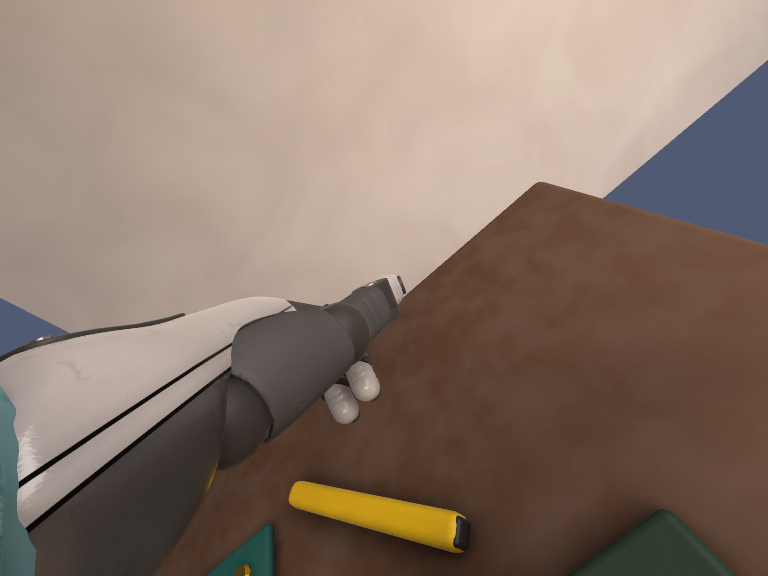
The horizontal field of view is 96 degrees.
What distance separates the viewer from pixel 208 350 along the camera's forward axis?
0.076m

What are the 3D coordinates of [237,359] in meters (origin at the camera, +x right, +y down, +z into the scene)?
(-0.035, 0.017, 0.082)

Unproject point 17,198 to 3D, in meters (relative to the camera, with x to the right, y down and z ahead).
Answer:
(-0.932, -0.228, 0.881)

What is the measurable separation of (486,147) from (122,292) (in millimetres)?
1259

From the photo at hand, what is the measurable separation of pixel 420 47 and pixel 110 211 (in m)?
0.982

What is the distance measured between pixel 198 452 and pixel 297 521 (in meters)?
0.327

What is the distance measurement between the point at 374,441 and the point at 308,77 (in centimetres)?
97.0

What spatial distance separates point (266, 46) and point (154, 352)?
1.071 meters

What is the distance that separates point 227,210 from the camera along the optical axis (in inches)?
40.90

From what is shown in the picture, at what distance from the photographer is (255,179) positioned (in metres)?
1.023

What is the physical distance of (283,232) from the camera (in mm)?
1118

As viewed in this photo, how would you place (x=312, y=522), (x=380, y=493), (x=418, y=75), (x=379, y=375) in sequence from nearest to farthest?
1. (x=380, y=493)
2. (x=312, y=522)
3. (x=379, y=375)
4. (x=418, y=75)

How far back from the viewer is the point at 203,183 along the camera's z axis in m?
0.988

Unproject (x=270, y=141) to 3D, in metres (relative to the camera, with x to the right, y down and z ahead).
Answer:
(-0.324, -0.418, 0.990)

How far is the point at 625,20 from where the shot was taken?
113.2cm

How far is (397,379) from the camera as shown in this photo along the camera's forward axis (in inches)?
14.16

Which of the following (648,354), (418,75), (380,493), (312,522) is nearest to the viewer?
(648,354)

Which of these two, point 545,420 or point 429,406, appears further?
point 429,406

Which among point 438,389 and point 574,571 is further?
point 438,389

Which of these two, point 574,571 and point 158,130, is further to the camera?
point 158,130

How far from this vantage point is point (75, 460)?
4.6 centimetres

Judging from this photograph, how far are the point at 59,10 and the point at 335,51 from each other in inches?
23.86

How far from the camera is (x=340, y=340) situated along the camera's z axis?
104mm
